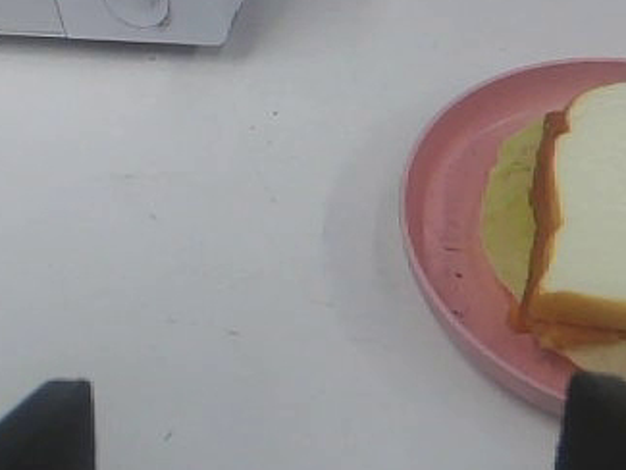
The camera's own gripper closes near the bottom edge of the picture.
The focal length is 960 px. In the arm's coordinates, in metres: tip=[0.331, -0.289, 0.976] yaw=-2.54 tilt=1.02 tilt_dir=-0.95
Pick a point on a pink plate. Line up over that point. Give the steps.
Pink plate: at (453, 251)
Going straight down, the gripper lands: below the image
Gap right in the image ≈ 0.060 m
Gap up in the image ≈ 0.205 m
Image right, in the arm's axes = (cos(yaw), sin(yaw)) = (cos(-2.54), sin(-2.54)) = (-0.824, -0.566)
Image up, in the arm's axes = (-sin(yaw), cos(yaw)) = (0.566, -0.824)
Move = gap right × image right + gap up × image up = 0.060 × (-0.824, -0.566) + 0.205 × (0.566, -0.824) = (0.067, -0.203) m
Goal = tip + move = (0.331, -0.289) + (0.067, -0.203) = (0.398, -0.492) m
Length of the move = √(0.067² + (-0.203)²) = 0.214 m
Already lined up (within 0.02 m)? 0.214 ≥ 0.02, so no
